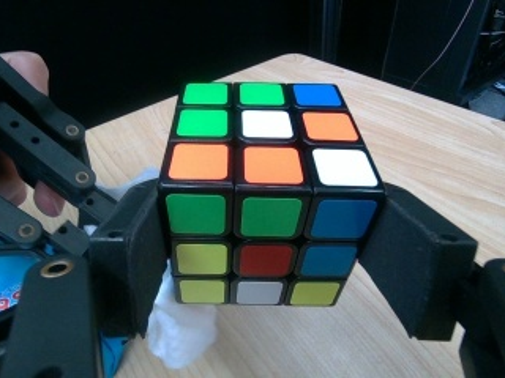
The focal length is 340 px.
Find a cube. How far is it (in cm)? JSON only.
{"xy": [267, 196], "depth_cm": 7.5}
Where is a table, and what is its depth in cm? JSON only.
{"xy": [450, 158], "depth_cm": 31.6}
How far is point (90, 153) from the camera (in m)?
0.40
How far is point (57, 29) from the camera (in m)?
0.64
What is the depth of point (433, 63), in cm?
139.0
